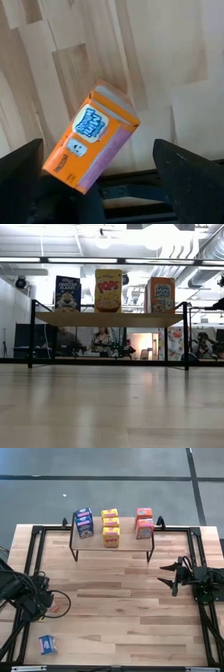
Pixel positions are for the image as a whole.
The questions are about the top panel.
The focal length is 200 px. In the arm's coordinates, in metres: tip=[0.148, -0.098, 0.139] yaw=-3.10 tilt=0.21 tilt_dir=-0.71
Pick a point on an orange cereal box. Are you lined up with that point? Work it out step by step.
Orange cereal box: pixel (91, 146)
Where the gripper would land: (104, 132)
Gap right in the image ≈ -0.008 m
Gap up in the image ≈ -0.011 m
Image right, in the arm's axes = (cos(yaw), sin(yaw)) = (cos(-3.10), sin(-3.10)) = (-0.999, -0.042)
Image up, in the arm's axes = (-sin(yaw), cos(yaw)) = (0.042, -0.999)
Move = gap right · image right + gap up · image up = -0.008 · (-0.999, -0.042) + (-0.011) · (0.042, -0.999) = (0.008, 0.011) m
New position = tip + move = (0.148, -0.098) + (0.008, 0.011) = (0.156, -0.087) m
Length of the move = √(0.008² + 0.011²) = 0.014 m
Lined up (within 0.02 m)? 0.014 < 0.02, so yes
